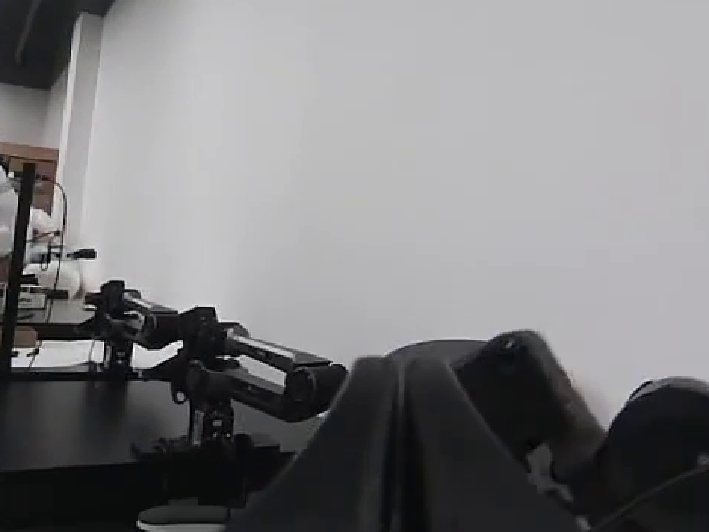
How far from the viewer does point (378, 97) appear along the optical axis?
5.192 ft

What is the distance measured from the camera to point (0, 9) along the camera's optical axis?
597.4cm

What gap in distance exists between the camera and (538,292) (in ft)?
3.68

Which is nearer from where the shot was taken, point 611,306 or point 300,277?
point 611,306

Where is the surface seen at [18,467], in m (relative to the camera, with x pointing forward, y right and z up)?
(1.245, -0.527, -0.316)

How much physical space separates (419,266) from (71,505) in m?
0.70

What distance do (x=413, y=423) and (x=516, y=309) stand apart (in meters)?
1.09

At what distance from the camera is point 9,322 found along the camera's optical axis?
1993 millimetres

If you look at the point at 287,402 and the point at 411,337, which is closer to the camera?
the point at 287,402

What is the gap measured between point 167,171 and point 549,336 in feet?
6.83

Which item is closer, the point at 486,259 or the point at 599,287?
the point at 599,287

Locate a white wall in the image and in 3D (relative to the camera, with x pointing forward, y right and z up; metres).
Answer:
[513,106], at (1.199, 0.260, 0.262)

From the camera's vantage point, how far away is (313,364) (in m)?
1.24

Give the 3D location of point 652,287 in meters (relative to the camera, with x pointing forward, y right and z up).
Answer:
(0.949, 0.382, -0.028)

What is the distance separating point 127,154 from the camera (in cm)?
344.6

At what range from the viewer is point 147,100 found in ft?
10.72

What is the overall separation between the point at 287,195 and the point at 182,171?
0.92 m

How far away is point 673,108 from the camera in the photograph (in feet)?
3.06
